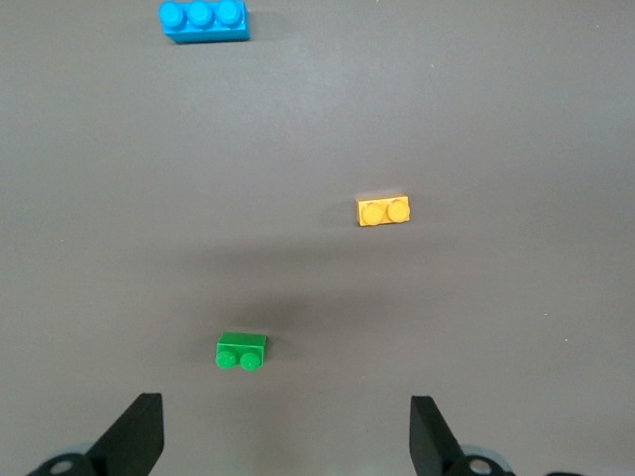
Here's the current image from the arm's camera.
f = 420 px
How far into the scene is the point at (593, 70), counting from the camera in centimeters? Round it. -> 53
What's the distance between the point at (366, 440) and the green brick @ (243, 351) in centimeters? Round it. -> 25
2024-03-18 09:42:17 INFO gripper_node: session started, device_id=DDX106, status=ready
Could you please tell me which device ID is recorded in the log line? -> DDX106
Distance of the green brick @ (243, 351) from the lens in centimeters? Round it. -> 56
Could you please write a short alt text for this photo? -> Three colourful toy bricks lie scattered on a plain grey surface in front of two dark gripper fingers.
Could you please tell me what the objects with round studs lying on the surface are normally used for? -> Building things in play
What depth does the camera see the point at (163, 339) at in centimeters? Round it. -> 60
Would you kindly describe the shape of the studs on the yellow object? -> The studs are round, like short cylinders.
